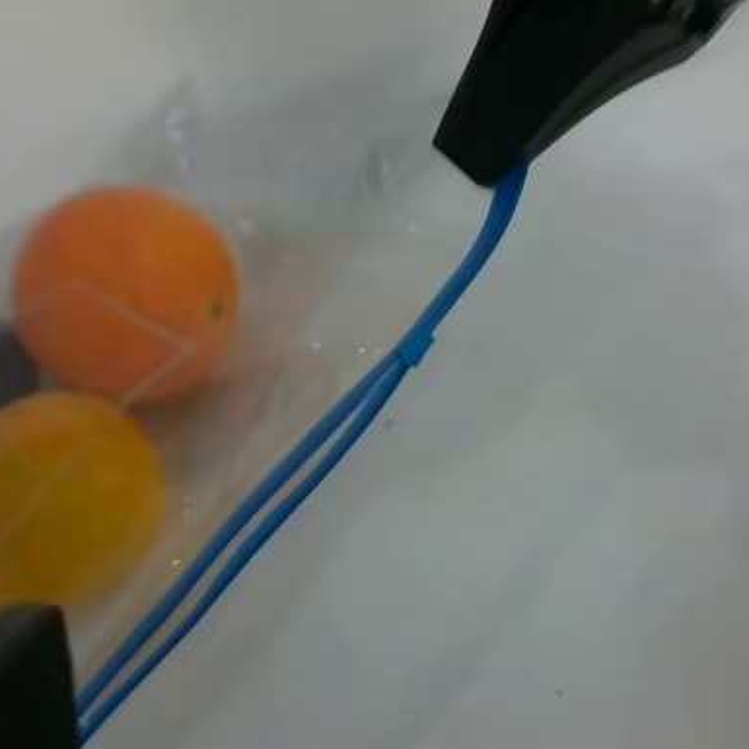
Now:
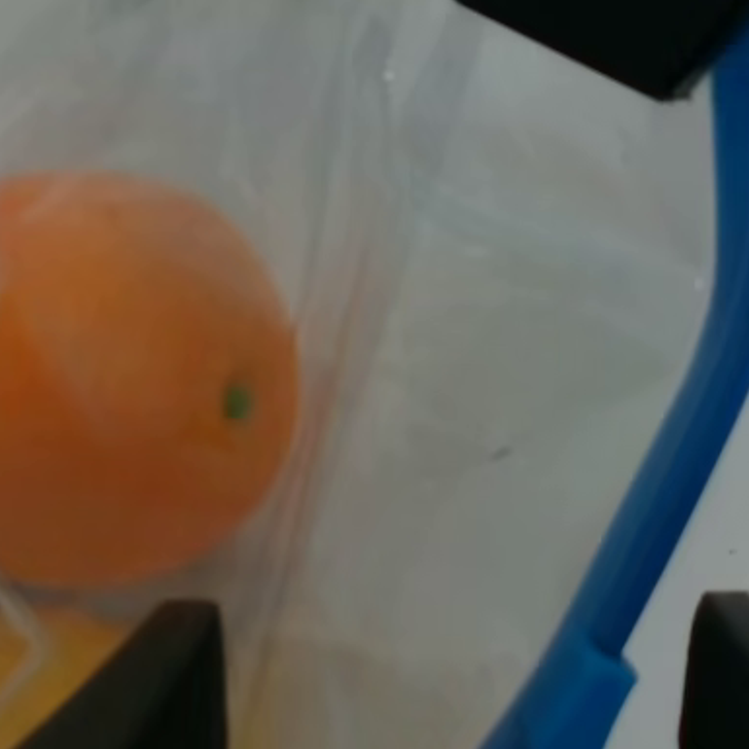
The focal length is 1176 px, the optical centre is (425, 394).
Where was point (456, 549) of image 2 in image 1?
[374, 496]
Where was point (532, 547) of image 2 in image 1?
[414, 504]
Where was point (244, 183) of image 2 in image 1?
[314, 295]
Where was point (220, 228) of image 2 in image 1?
[296, 312]
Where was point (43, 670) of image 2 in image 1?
[141, 496]
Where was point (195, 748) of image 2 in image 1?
on the gripper
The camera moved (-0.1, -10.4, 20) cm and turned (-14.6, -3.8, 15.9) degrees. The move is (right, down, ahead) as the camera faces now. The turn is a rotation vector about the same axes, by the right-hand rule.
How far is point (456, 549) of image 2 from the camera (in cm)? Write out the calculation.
Match in image 1: (374, 496)
Lens distortion: small
Without the rotation = (374, 496) rotated by (14.6, 3.8, -15.9) degrees = (440, 197)
Shift in y = 197 - 549 = -352 px
Pixels from centre = 197 - 394 = -197 px
Depth = (focal length × move down - pixels from centre × move ahead) / shift = (1176 × (-10.4) - (-197) × 20) / (-352) = (-12230.4 - (-3940)) / (-352) = -8290.4 / (-352) = 23.6 cm
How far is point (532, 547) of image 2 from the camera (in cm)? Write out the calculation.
Match in image 1: (414, 504)
Lens distortion: small
Without the rotation = (414, 504) rotated by (14.6, 3.8, -15.9) degrees = (481, 194)
Shift in y = 194 - 547 = -353 px
Pixels from centre = 194 - 394 = -200 px
Depth = (focal length × move down - pixels from centre × move ahead) / shift = (1176 × (-10.4) - (-200) × 20) / (-353) = (-12230.4 - (-4000)) / (-353) = -8230.4 / (-353) = 23.3 cm
